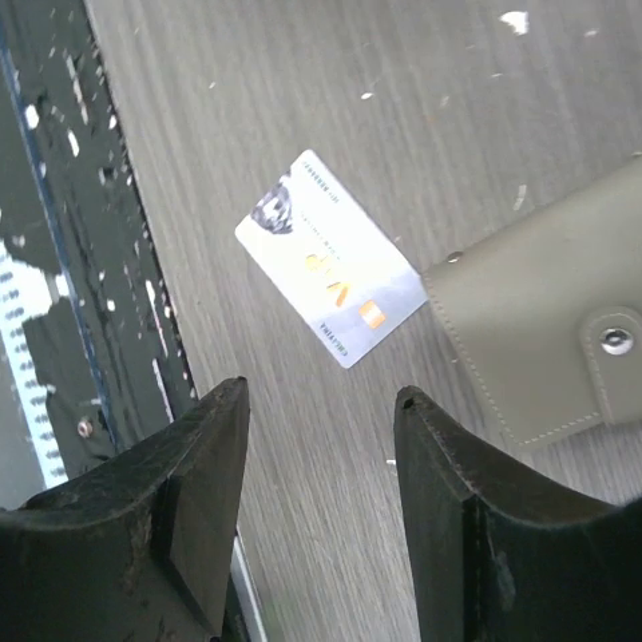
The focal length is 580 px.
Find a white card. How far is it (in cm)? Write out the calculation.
Pixel: (343, 274)
Edges: (270, 191), (390, 331)
Size in the image = √((390 - 270)² + (331 - 191)²) = 184 px
Real size ≈ 8.4 cm
Depth = focal length × real size / size in the image = 580 × 8.4 / 184 = 26.5 cm
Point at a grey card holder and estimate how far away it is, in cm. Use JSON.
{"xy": [626, 294], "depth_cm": 19.8}
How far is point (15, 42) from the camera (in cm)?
31.3
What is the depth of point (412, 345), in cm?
24.9
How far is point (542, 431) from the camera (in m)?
0.215
